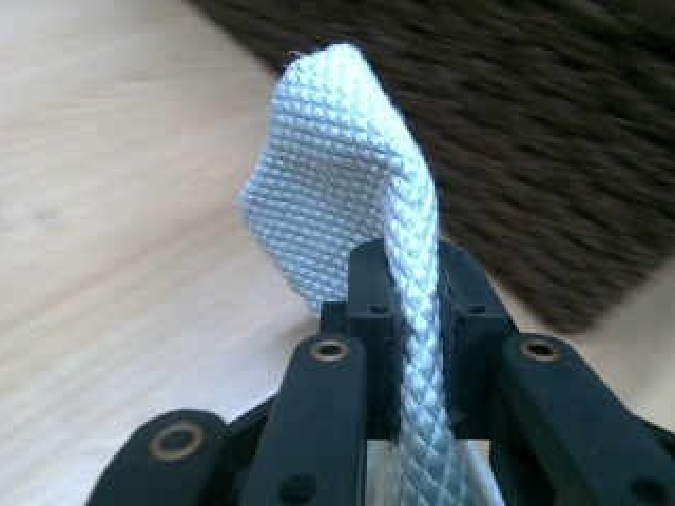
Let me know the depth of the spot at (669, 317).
It's 18.3 centimetres away.
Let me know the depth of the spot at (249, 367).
It's 16.7 centimetres away.
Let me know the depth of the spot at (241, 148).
It's 22.1 centimetres away.
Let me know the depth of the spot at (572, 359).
It's 6.8 centimetres away.
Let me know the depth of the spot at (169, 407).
It's 15.8 centimetres away.
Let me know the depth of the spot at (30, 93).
It's 23.4 centimetres away.
